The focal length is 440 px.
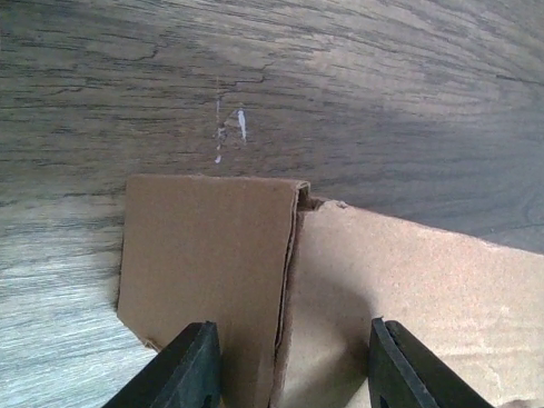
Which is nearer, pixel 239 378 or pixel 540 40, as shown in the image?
pixel 239 378

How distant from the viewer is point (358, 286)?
0.091 m

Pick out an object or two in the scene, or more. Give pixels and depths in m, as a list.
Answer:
- box panel (454, 307): 0.109 m

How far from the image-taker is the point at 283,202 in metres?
0.084

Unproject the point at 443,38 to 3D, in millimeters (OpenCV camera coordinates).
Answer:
(96, -93, 236)

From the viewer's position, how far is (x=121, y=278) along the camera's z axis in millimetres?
153

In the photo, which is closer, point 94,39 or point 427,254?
point 427,254

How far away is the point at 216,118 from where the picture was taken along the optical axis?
0.168 meters

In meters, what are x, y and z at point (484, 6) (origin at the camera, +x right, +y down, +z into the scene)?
(0.129, -0.121, 0.253)

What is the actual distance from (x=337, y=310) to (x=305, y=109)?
12.1cm

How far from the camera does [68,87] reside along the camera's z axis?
139 mm

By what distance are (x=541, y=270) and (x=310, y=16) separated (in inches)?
5.27

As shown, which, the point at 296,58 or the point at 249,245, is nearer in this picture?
the point at 249,245

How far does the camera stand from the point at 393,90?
0.219m

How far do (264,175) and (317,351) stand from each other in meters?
0.107

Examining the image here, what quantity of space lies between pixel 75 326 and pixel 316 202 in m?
0.108

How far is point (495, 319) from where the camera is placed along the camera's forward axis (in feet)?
0.395

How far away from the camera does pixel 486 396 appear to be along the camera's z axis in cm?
12.0
